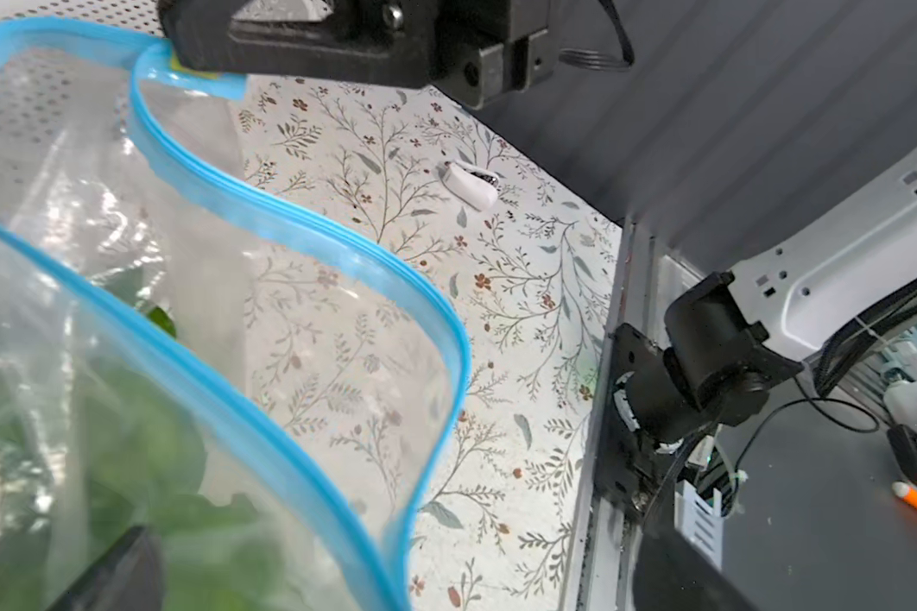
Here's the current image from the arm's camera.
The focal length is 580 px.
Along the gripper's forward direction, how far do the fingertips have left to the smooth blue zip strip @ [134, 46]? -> Close to 0.097 m.
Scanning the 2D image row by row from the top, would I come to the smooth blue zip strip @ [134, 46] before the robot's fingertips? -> Yes.
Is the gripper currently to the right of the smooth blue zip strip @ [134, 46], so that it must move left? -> yes
